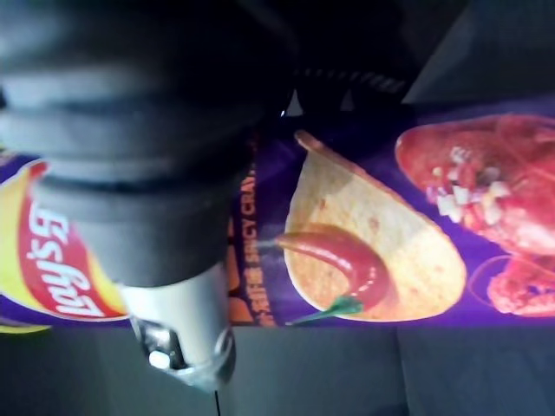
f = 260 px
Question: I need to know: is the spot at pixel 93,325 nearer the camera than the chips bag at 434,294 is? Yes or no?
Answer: no

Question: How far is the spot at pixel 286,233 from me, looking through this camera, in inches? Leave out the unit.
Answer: 2.9

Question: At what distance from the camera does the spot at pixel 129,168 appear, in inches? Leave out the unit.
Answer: 1.9

